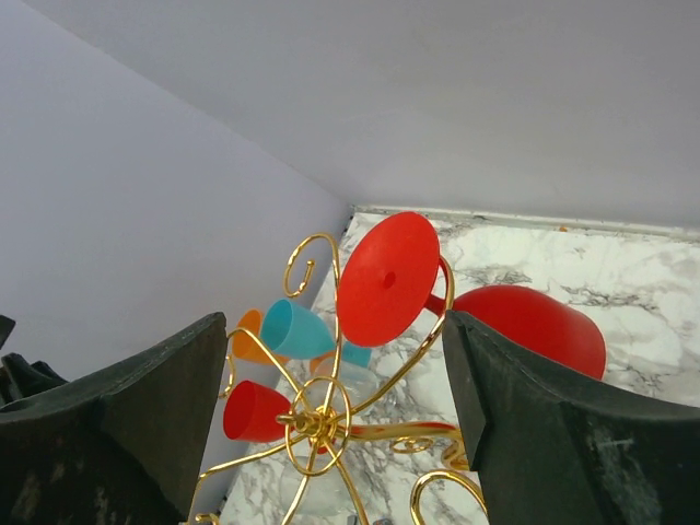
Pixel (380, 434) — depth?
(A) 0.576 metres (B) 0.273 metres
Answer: B
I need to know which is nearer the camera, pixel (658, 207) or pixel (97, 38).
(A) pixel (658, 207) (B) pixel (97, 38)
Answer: A
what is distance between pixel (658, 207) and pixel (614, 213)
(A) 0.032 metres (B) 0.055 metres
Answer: B
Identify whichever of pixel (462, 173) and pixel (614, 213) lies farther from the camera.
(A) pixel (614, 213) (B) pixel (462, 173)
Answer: B
